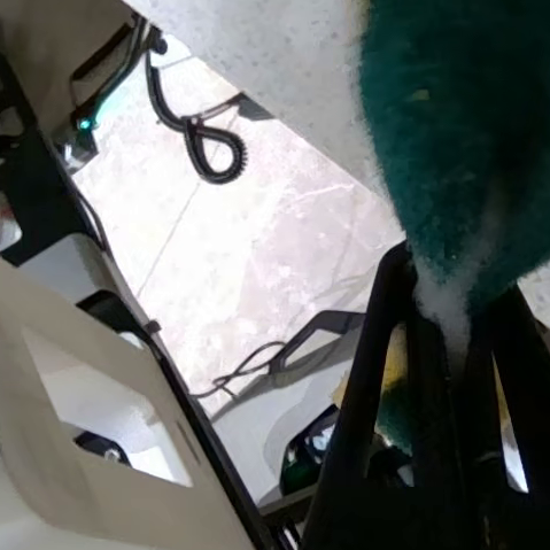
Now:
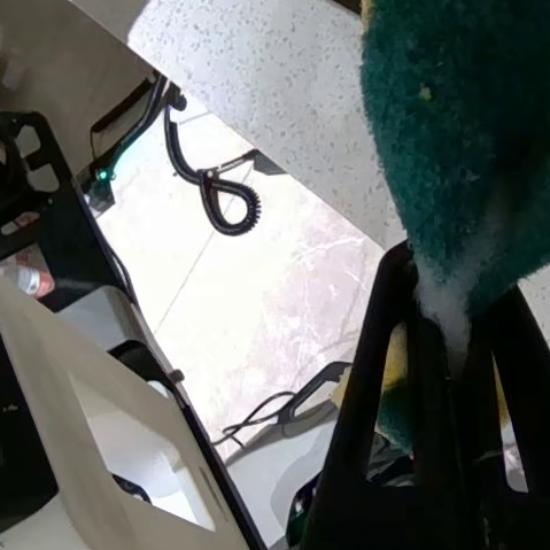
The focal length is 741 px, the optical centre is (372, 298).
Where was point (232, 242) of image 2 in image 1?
[219, 191]
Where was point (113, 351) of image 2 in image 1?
[81, 303]
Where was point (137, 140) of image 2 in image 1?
[118, 87]
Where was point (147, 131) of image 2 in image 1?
[128, 77]
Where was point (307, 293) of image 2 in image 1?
[296, 241]
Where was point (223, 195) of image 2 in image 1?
[208, 142]
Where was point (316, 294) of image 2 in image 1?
[305, 242]
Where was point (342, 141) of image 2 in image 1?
[315, 70]
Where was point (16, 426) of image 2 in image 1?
out of view
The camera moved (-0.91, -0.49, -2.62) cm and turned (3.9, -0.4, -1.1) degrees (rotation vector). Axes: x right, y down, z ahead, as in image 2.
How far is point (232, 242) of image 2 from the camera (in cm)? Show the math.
Match in image 1: (219, 191)
Lens distortion: small
With the camera's turn undone = (219, 191) rotated by (-3.9, 0.4, 1.1) degrees = (227, 239)
Shift in x = 227 − 232 = -5 px, too small to triangulate
Depth ≈ 172.2 cm
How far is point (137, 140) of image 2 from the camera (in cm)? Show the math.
Match in image 1: (118, 87)
Lens distortion: small
With the camera's turn undone = (118, 87) rotated by (-3.9, 0.4, 1.1) degrees = (132, 136)
Shift in x = 132 − 137 = -5 px, too small to triangulate
Depth ≈ 193.3 cm
